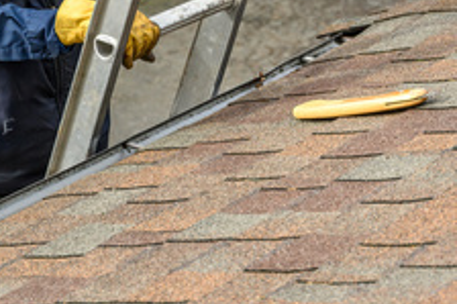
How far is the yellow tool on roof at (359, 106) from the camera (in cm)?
487.4
